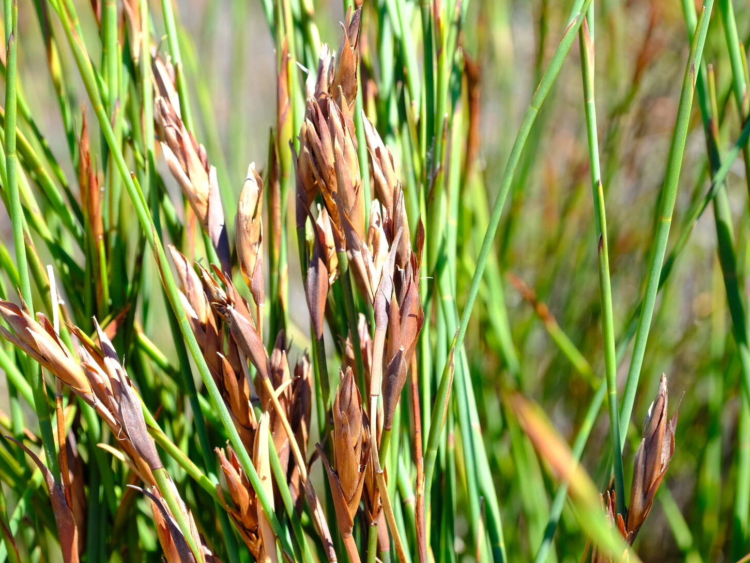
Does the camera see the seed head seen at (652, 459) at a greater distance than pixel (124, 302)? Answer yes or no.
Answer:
No
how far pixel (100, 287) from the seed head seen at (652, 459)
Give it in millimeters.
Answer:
Looks like 105 millimeters.
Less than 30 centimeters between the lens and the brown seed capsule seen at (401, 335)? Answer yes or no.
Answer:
Yes
